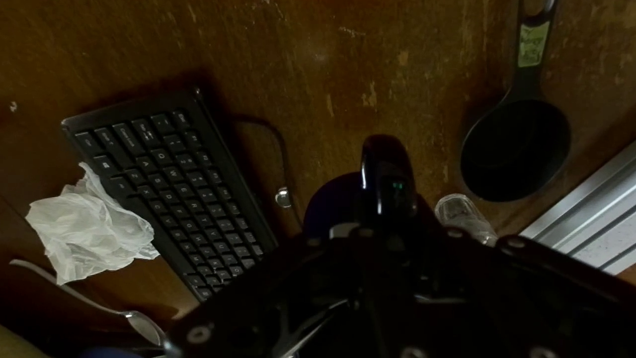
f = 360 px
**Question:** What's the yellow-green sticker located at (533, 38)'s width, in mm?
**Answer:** 16 millimeters.

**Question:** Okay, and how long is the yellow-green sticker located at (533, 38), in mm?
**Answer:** 24 millimeters.

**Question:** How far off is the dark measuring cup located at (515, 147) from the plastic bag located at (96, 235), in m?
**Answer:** 0.417 meters.

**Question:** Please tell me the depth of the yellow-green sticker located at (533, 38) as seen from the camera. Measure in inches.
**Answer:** 9.1 inches.

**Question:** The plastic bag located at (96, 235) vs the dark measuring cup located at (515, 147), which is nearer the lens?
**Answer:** The dark measuring cup.

